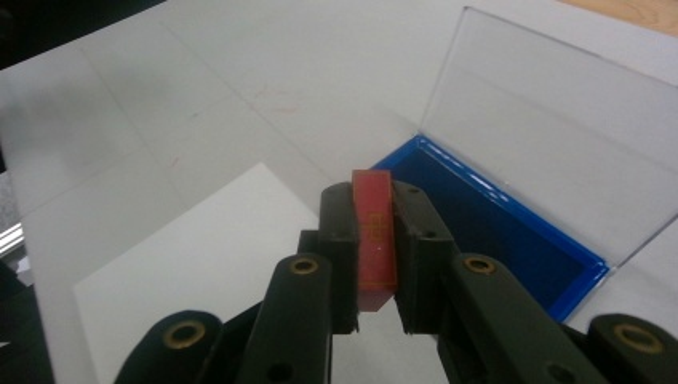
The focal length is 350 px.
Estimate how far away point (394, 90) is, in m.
0.296
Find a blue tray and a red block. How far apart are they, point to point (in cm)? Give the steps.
Blue tray: at (499, 231), depth ≈ 19.3 cm
Red block: at (373, 197), depth ≈ 9.8 cm
Offset across the image ≈ 8.3 cm
Depth offset = 19.3 - 9.8 = 9.5 cm
Distance = √(offset across the image² + depth offset²) = √(8.3² + 9.5²) = 12.6 cm
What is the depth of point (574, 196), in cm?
21.7
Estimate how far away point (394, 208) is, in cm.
9.3
